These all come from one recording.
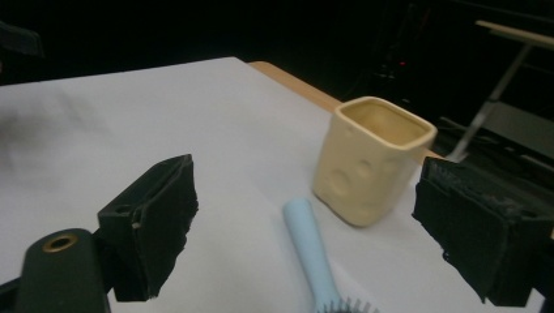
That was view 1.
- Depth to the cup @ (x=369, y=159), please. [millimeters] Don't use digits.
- Two hundred fifty-four millimetres.
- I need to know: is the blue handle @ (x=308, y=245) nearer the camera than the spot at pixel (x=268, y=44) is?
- Yes.
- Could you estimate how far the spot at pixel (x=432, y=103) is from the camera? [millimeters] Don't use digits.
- One thousand seven hundred ninety-eight millimetres.
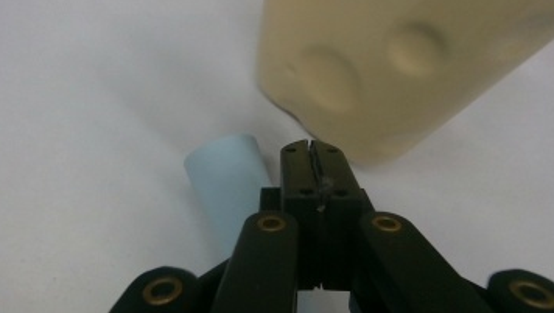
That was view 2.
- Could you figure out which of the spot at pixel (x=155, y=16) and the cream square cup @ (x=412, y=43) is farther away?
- The spot at pixel (x=155, y=16).
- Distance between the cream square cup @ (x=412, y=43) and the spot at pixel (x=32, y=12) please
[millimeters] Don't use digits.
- One hundred seventy-five millimetres.
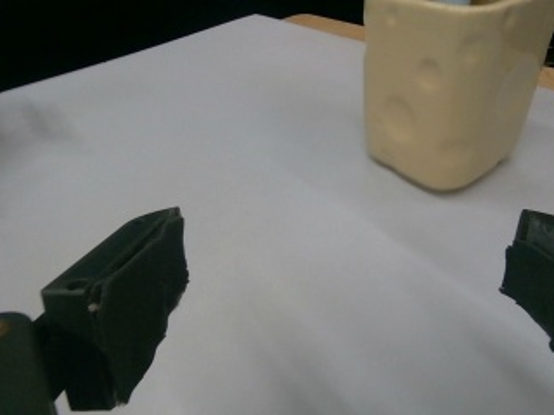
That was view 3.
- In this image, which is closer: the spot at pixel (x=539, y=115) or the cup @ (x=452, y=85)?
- The cup @ (x=452, y=85).
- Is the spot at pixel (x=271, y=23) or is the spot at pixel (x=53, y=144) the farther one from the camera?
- The spot at pixel (x=271, y=23).
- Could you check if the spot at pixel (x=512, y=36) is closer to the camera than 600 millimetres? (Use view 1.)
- No.
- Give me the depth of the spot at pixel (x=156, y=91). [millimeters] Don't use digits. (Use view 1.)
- Four hundred seventy-six millimetres.
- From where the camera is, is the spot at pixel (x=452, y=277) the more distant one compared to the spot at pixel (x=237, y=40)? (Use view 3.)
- No.
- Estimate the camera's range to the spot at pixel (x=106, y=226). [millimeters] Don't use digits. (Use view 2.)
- One hundred thirty-one millimetres.
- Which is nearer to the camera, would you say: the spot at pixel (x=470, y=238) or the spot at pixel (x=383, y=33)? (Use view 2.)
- The spot at pixel (x=383, y=33).
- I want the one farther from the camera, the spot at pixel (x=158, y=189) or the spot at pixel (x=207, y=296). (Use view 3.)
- The spot at pixel (x=158, y=189).
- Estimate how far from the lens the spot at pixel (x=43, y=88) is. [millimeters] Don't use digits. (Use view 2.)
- One hundred forty-seven millimetres.
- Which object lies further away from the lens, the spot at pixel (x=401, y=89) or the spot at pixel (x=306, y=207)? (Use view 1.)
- The spot at pixel (x=401, y=89).
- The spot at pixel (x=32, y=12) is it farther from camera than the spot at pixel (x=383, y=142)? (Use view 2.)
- Yes.
